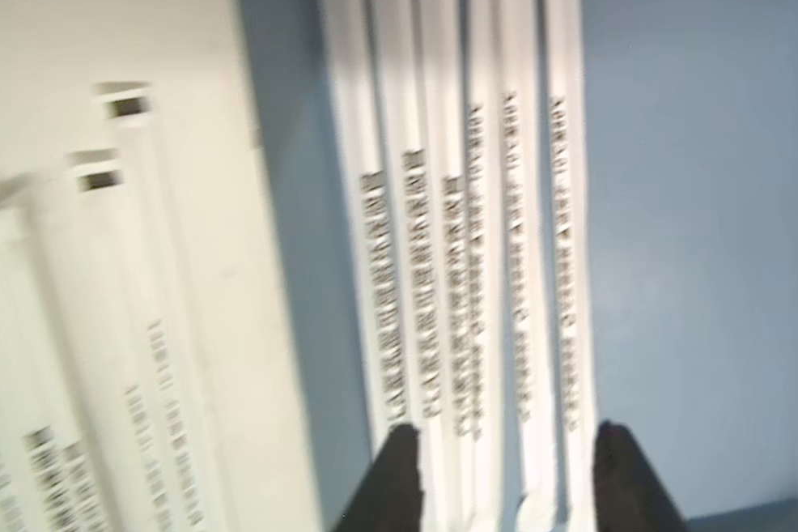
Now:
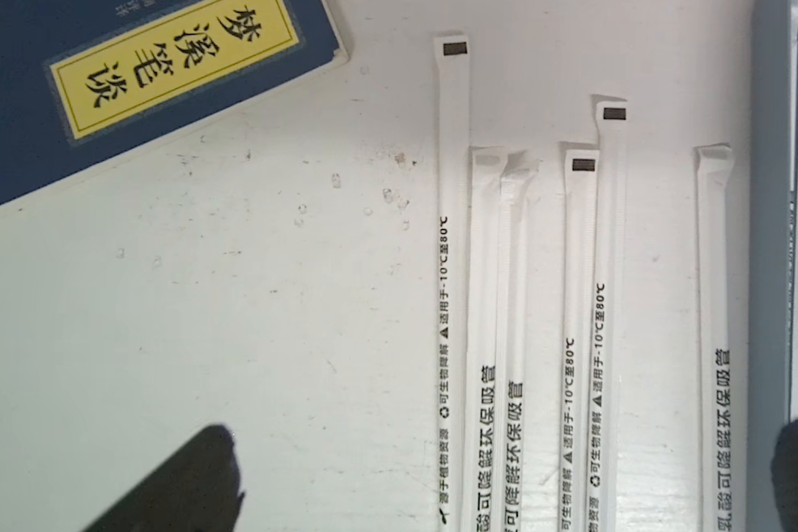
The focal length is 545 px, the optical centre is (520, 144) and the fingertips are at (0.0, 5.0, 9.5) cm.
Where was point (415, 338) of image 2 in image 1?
out of view
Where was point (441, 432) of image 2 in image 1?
[2, 504]
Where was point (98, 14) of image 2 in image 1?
out of view
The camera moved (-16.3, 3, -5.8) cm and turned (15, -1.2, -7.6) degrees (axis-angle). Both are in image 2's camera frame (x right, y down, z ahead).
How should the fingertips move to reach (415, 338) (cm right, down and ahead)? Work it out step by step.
Same point in image 1: out of view, so can't triangulate
Depth ≈ 22.2 cm
Right of the camera ≈ -4.3 cm
Down from the camera ≈ 7.4 cm
Offset = (right, down, depth) - fingertips = (-4.3, 7.4, 22.2) - (0.0, 5.0, 9.5) = (-4.3, 2.4, 12.7) cm
Would closing now pinch that exact spot? no
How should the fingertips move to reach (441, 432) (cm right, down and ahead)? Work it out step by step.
Same point in image 1: (2, 504)
Lens distortion: small
Corrected for the turn = (2, 504) rotated by (-15, 1.2, 7.6) degrees = (-152, 648)
Disparity in x = -152 - 441 = -593 px
Pixels from centre = -152 - 520 = -672 px
Depth = (focal length × move right - pixels from centre × move ahead) / disparity = (545 × (-16.3) - (-672) × (-5.8)) / (-593) = (-8883.5 - 3897.6) / (-593) = -12781.1 / (-593) = 21.6 cm
Right of the camera ≈ -3.1 cm
Down from the camera ≈ 10.7 cm
Offset = (right, down, depth) - fingertips = (-3.1, 10.7, 21.6) - (0.0, 5.0, 9.5) = (-3.1, 5.7, 12.1) cm
Would closing now pinch that exact spot? no
